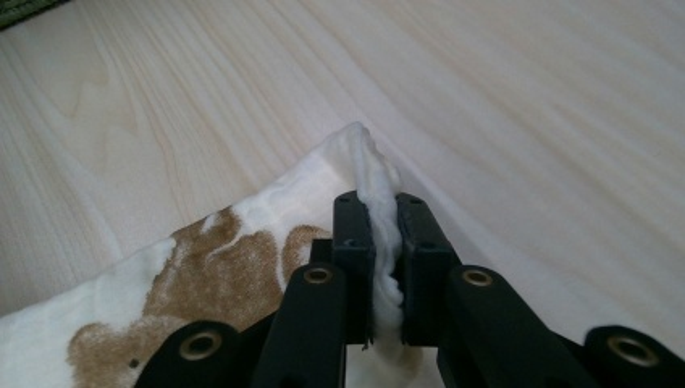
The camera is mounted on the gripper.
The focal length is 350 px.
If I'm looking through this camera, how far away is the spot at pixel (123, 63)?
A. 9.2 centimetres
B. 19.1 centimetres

B. 19.1 centimetres

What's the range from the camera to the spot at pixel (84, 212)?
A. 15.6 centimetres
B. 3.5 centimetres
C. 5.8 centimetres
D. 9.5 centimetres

A. 15.6 centimetres

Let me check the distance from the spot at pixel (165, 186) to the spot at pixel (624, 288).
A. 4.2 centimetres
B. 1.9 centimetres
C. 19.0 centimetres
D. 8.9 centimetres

C. 19.0 centimetres

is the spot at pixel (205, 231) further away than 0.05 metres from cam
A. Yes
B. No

A. Yes

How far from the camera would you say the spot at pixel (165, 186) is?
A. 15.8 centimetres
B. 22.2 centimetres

A. 15.8 centimetres

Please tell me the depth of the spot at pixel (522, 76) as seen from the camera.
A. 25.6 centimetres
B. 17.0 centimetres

B. 17.0 centimetres

